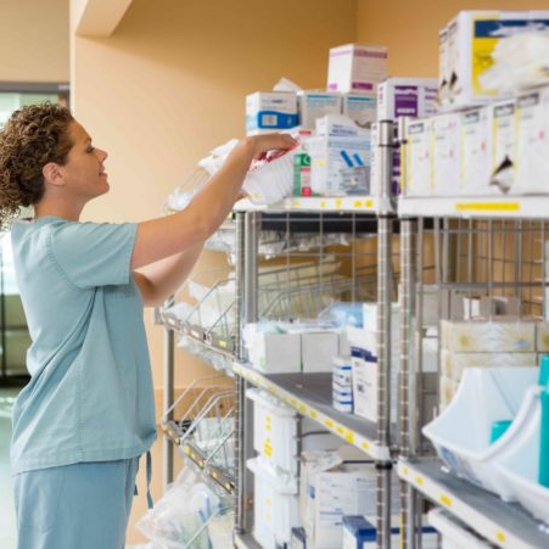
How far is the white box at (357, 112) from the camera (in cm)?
311.9
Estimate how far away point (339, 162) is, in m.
2.73
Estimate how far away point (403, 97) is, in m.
2.40
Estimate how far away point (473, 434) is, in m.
1.91
